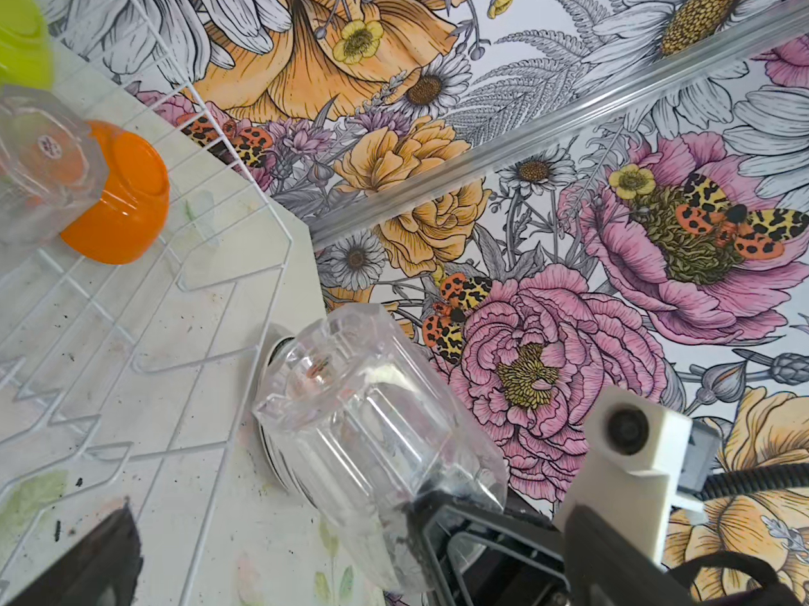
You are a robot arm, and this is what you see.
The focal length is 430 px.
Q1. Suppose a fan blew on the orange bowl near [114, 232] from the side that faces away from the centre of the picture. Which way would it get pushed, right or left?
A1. right

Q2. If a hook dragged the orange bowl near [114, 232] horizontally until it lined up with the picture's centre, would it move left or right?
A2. right

